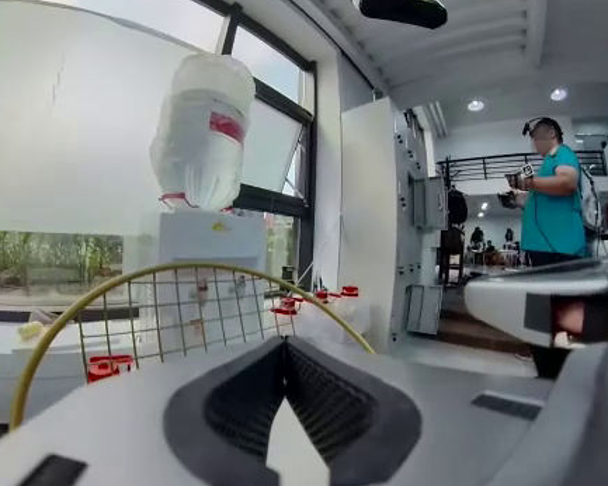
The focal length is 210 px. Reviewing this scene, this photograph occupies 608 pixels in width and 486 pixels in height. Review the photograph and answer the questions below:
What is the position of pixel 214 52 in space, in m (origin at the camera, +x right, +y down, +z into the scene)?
(-0.581, -1.298, 1.046)

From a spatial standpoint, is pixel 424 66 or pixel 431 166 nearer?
pixel 424 66

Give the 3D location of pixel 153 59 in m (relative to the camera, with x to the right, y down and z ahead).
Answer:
(-0.823, -1.038, 0.771)

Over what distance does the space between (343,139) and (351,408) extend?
5.730 feet

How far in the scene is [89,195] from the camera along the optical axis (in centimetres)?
67.4

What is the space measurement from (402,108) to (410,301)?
2.368m

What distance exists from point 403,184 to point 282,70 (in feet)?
4.861

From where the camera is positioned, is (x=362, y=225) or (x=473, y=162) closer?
(x=362, y=225)

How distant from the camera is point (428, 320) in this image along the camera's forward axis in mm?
1651

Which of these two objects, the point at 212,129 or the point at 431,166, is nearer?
the point at 212,129

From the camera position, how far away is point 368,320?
4.303ft

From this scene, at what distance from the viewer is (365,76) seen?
202.4cm

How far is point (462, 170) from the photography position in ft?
21.966

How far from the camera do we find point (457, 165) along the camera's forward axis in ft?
22.276

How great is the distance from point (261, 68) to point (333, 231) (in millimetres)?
1481

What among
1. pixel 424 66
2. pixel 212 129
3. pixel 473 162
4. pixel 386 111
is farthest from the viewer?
pixel 473 162

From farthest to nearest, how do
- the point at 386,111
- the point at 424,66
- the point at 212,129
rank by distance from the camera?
1. the point at 424,66
2. the point at 386,111
3. the point at 212,129

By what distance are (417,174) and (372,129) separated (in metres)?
0.669

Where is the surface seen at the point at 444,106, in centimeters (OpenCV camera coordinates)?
(485.8, -450.6, 575.7)

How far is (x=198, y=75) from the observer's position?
16.97 inches

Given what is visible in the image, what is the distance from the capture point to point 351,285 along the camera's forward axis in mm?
1498

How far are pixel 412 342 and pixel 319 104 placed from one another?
2.207 metres

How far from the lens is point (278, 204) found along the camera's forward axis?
4.880ft
